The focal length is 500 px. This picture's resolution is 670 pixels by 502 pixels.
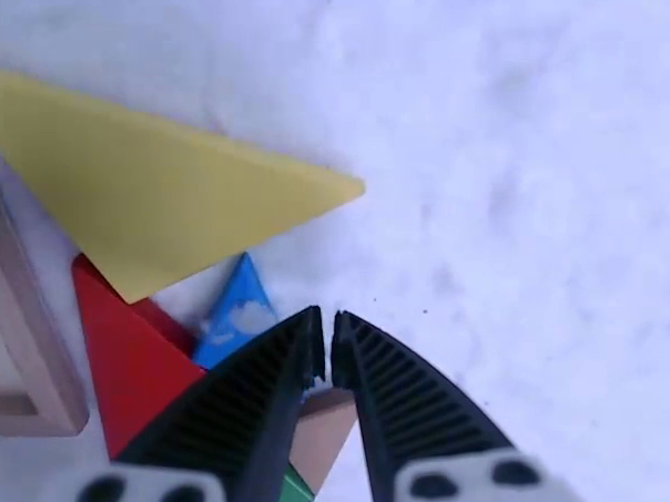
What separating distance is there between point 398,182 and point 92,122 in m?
0.07

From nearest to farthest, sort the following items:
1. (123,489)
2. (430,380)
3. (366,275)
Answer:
(123,489) < (430,380) < (366,275)

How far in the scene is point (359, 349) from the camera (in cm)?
11.2

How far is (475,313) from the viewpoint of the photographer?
5.42 inches

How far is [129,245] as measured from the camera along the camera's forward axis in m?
0.12

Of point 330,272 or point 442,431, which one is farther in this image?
point 330,272

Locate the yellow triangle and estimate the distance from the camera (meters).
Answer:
[152, 197], 0.118 meters

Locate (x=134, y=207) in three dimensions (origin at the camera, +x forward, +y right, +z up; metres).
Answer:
(0.119, -0.047, 0.010)

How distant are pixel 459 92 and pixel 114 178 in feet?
0.26

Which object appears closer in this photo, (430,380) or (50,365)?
(430,380)

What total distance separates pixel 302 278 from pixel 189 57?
6.0 centimetres

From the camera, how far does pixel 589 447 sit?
0.515 ft

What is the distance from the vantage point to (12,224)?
13.3cm

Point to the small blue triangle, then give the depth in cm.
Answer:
(235,309), 13.1 cm

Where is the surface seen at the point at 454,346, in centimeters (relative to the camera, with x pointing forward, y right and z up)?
(14.3, 3.4, -2.8)

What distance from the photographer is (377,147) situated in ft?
0.39

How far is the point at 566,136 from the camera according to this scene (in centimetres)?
11.5

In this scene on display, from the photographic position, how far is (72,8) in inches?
4.28

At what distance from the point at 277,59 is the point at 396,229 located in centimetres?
4.9
